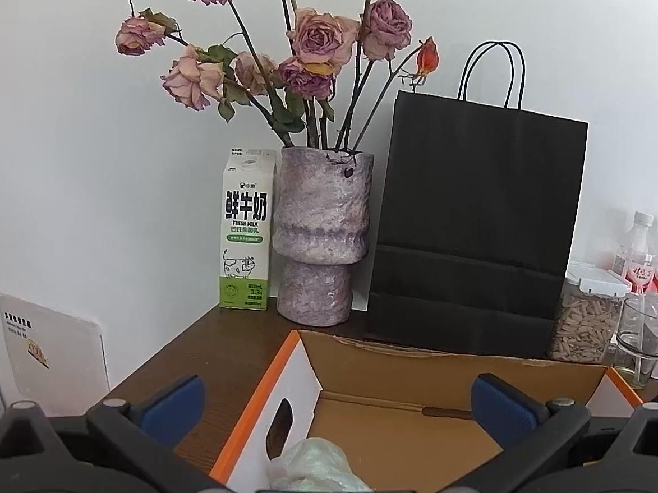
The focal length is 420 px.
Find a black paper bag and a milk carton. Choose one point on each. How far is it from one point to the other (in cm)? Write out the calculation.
Black paper bag: at (481, 201), depth ≈ 51.0 cm
Milk carton: at (250, 170), depth ≈ 57.2 cm
Gap across the image ≈ 31.1 cm
Depth gap = 57.2 − 51.0 = 6.2 cm
Distance = √(gap across the image² + depth gap²) = √(31.1² + 6.2²) = 31.7 cm
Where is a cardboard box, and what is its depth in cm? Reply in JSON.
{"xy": [396, 408], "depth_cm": 40.9}
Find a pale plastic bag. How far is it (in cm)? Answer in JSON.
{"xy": [315, 464], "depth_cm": 24.5}
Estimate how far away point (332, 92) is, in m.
0.457
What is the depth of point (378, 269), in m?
0.551
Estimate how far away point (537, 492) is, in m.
0.057
